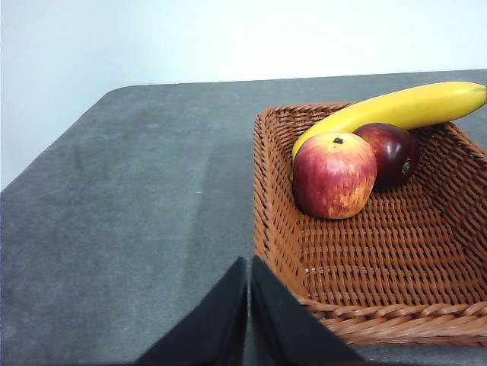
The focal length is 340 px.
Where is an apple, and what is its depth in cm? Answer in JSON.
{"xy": [333, 165], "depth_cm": 27.2}
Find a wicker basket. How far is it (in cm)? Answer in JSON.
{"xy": [393, 274], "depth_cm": 25.7}
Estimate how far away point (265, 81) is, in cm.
70.2
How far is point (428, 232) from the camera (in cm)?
29.3
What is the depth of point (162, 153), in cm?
45.2
